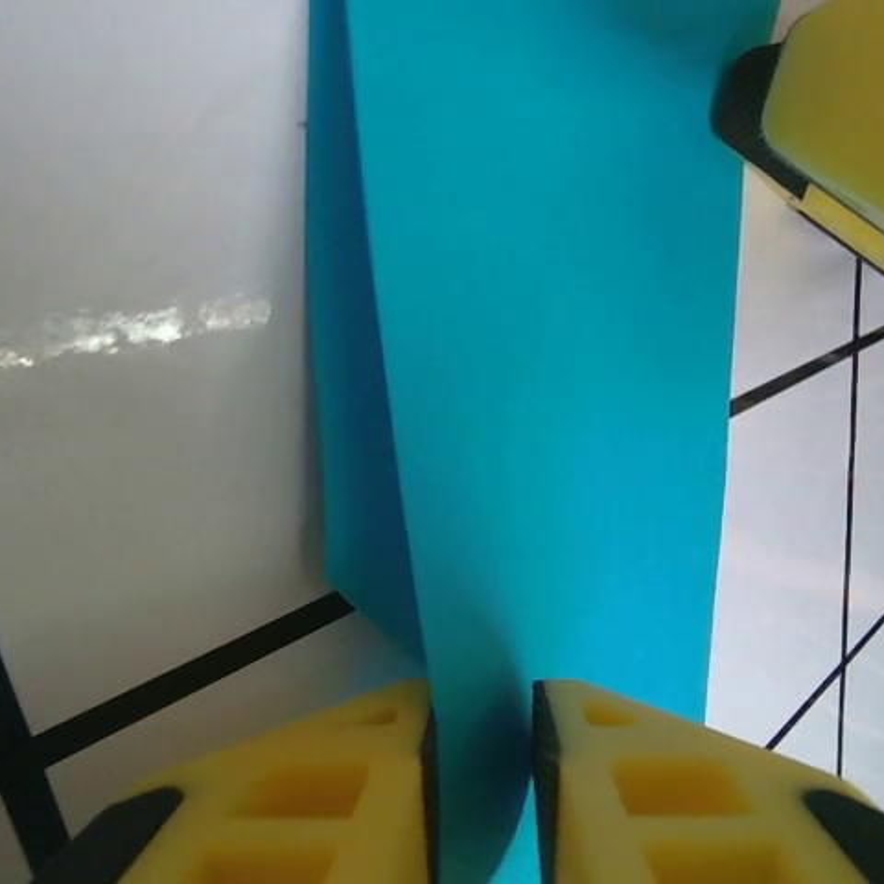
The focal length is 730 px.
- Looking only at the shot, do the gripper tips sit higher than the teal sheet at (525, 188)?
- No.
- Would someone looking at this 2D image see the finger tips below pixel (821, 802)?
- No.
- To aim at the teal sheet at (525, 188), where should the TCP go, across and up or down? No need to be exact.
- Needs 0.00 m to the right and 0.06 m up to point at the teal sheet at (525, 188).
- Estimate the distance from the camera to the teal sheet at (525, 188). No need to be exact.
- About 0.10 m from the camera.
